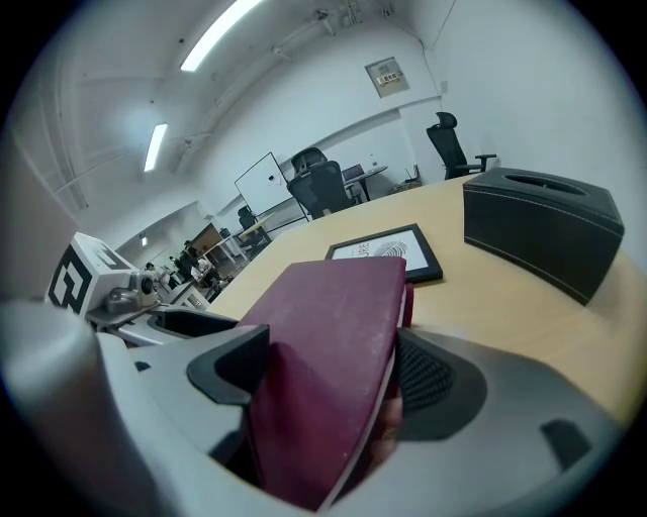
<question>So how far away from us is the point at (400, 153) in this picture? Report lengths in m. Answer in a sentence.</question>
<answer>The camera is 1.91 metres from the point at (400, 153).</answer>
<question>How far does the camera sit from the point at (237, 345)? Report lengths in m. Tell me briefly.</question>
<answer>About 0.06 metres.</answer>
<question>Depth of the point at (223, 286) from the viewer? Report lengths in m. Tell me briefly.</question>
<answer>Close to 2.67 metres.</answer>
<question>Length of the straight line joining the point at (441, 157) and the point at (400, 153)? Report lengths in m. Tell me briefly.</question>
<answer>Best guess: 1.00 metres.</answer>
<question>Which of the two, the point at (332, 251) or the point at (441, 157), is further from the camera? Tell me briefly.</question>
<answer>The point at (441, 157), by depth.</answer>
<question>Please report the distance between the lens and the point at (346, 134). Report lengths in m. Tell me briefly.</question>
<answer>Approximately 1.97 metres.</answer>
